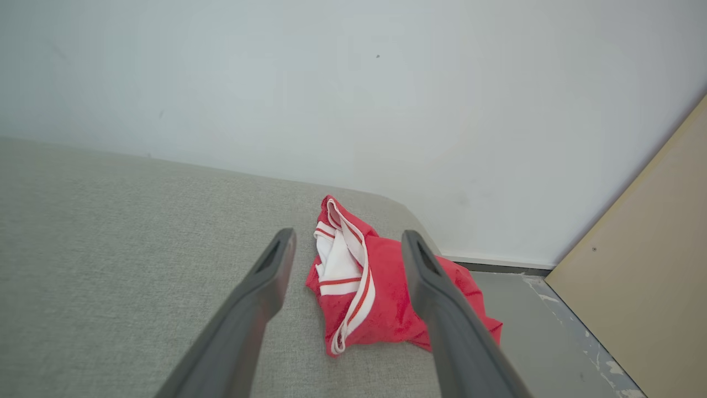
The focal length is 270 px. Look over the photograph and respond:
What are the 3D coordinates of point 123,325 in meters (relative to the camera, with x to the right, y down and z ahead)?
(-0.154, 0.086, 0.178)

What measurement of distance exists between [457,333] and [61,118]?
2.365 feet

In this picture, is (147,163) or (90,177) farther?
(147,163)

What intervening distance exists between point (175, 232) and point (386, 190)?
1.618 ft

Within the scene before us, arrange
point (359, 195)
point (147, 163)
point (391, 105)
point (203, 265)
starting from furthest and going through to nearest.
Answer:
1. point (391, 105)
2. point (359, 195)
3. point (147, 163)
4. point (203, 265)

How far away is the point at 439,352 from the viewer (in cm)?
7.0

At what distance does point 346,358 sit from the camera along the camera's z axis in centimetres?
21.2

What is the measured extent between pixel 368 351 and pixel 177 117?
1.747 ft

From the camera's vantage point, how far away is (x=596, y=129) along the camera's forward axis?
66.3 centimetres

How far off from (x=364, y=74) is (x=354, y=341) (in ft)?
1.539

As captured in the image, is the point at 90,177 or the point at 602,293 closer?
the point at 90,177

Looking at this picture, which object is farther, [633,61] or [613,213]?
[613,213]

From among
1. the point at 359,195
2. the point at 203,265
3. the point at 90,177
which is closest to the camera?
the point at 203,265

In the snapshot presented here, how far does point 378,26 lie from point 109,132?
0.543 meters

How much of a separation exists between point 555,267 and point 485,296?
369mm

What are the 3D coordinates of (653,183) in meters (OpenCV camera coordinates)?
(0.851, -0.042, 0.731)

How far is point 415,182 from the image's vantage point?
0.676 metres

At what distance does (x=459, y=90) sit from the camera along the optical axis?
563 millimetres

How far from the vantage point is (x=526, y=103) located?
1.964ft

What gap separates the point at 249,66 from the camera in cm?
48.5

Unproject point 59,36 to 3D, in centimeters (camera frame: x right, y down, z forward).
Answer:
(-47.7, -26.5, 41.2)

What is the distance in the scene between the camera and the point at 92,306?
181 millimetres

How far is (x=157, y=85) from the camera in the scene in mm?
478
